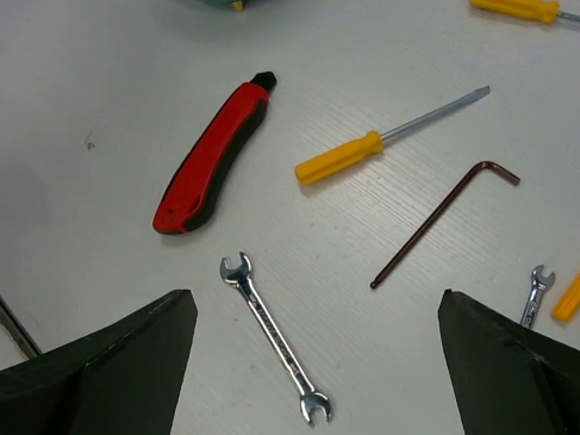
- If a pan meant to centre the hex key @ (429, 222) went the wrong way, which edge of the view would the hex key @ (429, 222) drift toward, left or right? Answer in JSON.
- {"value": "right"}
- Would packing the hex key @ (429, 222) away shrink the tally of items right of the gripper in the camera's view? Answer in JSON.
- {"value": "yes"}
